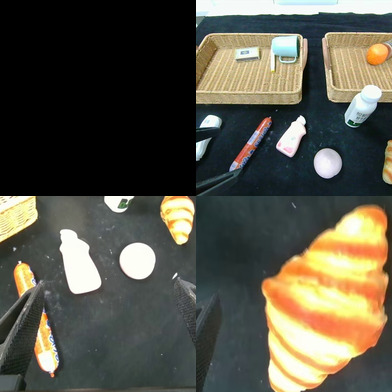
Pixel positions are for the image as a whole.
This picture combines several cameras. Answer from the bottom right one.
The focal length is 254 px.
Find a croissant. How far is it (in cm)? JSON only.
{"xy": [330, 297], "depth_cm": 14.4}
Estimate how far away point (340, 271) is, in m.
0.144
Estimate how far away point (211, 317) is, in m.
0.116
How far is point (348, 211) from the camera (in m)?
0.159
